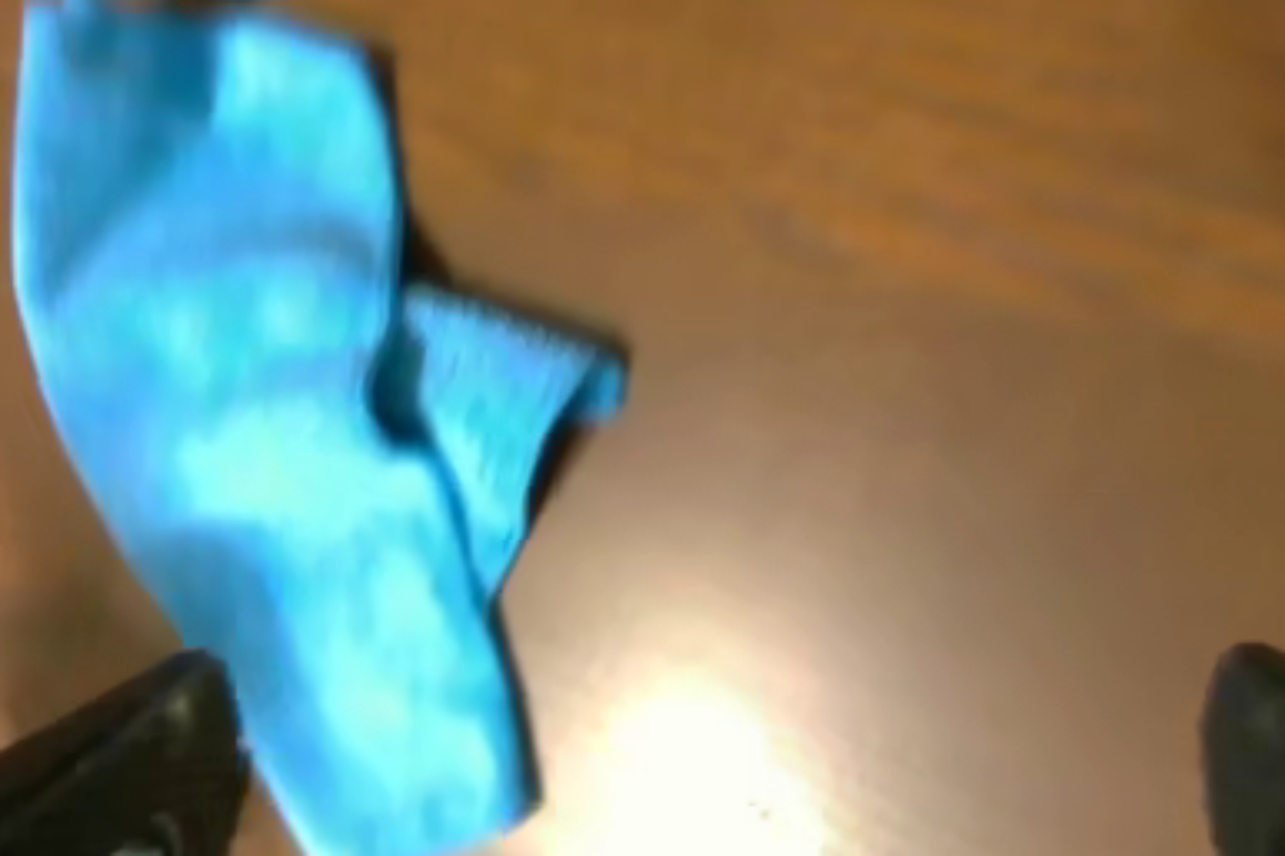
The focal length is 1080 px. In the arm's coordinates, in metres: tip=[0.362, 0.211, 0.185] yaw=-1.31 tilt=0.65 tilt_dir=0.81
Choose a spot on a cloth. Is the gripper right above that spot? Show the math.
Cloth: at (304, 408)
Spot straight below the gripper: (992, 557)
Gap right in the picture ≈ -0.194 m
Gap up in the picture ≈ 0.038 m
Picture right, in the arm's axes = (cos(yaw), sin(yaw)) = (cos(-1.31), sin(-1.31)) = (0.258, -0.966)
Picture up, in the arm's axes = (-sin(yaw), cos(yaw)) = (0.966, 0.258)
Move = gap right × picture right + gap up × picture up = -0.194 × (0.258, -0.966) + 0.038 × (0.966, 0.258) = (-0.013, 0.197) m
Goal = tip + move = (0.362, 0.211) + (-0.013, 0.197) = (0.349, 0.408) m
Length of the move = √((-0.013)² + 0.197²) = 0.197 m
Lined up (within 0.02 m)? 0.197 ≥ 0.02, so no
